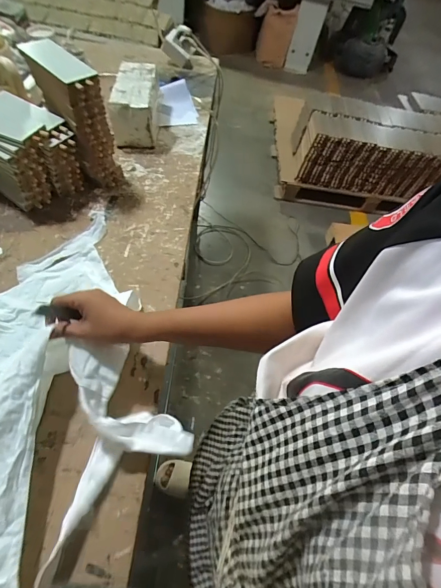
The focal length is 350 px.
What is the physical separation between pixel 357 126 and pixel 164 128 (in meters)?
1.47

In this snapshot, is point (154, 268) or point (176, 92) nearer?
point (154, 268)

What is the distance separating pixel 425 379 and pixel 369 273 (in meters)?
0.10

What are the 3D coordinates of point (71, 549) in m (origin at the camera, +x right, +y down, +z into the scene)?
(-0.180, 0.309, 0.418)

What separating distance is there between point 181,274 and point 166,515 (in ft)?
2.88

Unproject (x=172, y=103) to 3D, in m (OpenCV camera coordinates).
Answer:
(-0.152, -0.599, 1.087)

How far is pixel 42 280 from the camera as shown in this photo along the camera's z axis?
2.087 feet

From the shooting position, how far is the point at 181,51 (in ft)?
4.39

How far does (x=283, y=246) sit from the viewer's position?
1.99 m

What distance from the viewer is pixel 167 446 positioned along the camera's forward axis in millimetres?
465

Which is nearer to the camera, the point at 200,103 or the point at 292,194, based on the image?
the point at 200,103

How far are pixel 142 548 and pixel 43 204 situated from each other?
1042mm

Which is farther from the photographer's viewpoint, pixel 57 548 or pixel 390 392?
pixel 57 548

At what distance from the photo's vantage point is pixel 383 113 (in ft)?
7.00

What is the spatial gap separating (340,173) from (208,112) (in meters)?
1.28

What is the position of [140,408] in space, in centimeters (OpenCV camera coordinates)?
(-11.9, 17.0, 51.3)

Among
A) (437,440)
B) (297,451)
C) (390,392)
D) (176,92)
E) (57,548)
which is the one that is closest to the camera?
(437,440)

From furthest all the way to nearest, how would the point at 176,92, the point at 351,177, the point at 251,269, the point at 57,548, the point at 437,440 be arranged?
the point at 351,177 → the point at 251,269 → the point at 176,92 → the point at 57,548 → the point at 437,440

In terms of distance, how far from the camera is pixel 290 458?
0.25 meters

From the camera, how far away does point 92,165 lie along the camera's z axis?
2.537 feet

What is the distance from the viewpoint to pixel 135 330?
45.9cm

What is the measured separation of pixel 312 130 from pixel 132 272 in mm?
1934

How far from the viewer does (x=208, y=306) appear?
0.47 m
